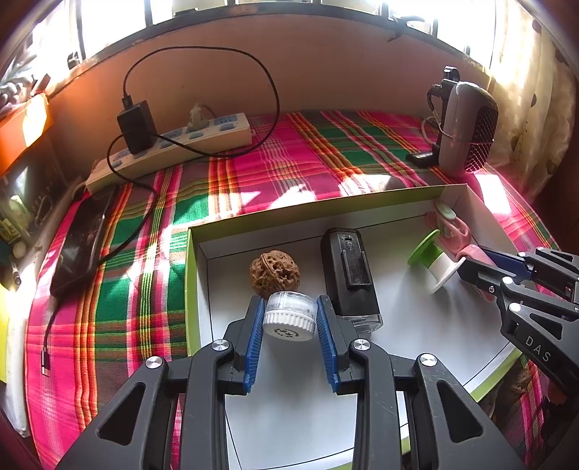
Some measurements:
the point at (290, 368) distance to camera	11.0 centimeters
more remote of the black charger near (136, 127) and the walnut near (274, 273)	the black charger
the green-and-white spool near (436, 260) depth (from camera)	12.3 centimeters
the white power strip near (170, 152) or the black case near (347, 275) in front	the black case
the point at (364, 110) distance from lens	37.8 centimeters
the point at (312, 268) distance to camera	14.9 centimeters
camera-to-point at (298, 156) distance	24.5 centimeters
